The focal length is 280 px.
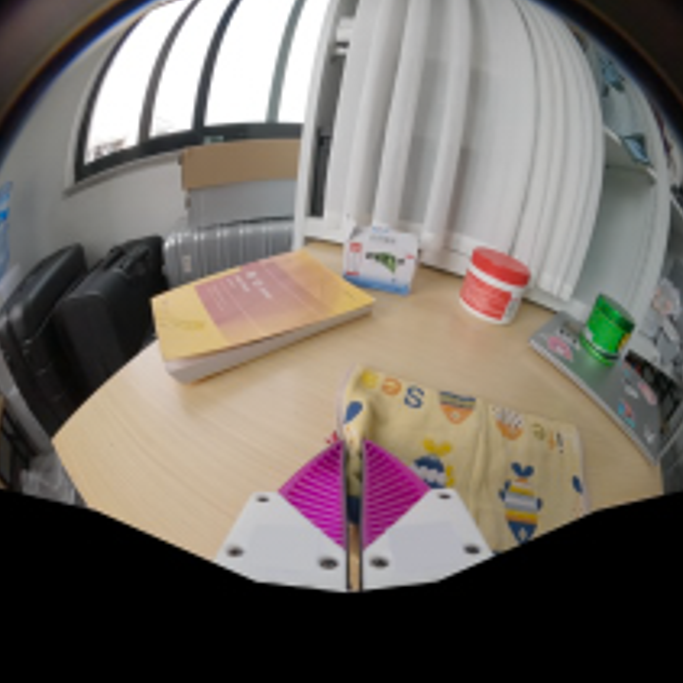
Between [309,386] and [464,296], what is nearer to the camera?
[309,386]

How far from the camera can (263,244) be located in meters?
0.745

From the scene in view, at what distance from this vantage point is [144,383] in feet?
0.719

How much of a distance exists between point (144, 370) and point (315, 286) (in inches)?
8.92

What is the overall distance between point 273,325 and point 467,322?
26.2 centimetres

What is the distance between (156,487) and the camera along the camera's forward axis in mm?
146

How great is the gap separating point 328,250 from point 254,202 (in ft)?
1.157

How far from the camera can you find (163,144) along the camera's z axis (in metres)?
0.674

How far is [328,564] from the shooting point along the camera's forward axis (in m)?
0.064

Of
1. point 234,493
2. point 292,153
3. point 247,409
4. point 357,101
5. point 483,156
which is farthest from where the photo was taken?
point 292,153

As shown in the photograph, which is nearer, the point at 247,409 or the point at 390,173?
the point at 247,409

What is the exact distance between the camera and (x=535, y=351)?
12.94 inches

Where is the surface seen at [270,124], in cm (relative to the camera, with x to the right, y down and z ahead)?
(-28.0, -83.1, 82.2)

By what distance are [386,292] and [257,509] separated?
0.363m

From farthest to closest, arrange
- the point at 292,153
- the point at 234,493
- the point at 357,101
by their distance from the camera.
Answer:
the point at 292,153, the point at 357,101, the point at 234,493

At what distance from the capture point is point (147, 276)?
0.644 meters

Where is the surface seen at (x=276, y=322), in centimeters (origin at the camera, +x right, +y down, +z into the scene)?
(-6.6, -2.0, 28.4)

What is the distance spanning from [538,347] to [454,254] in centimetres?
23.4

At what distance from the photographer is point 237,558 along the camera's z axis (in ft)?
0.195

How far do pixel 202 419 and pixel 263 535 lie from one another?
6.19 inches

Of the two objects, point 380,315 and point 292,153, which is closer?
point 380,315

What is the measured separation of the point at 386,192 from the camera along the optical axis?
0.398m

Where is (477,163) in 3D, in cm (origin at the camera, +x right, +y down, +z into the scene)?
(22.6, -29.7, 36.2)
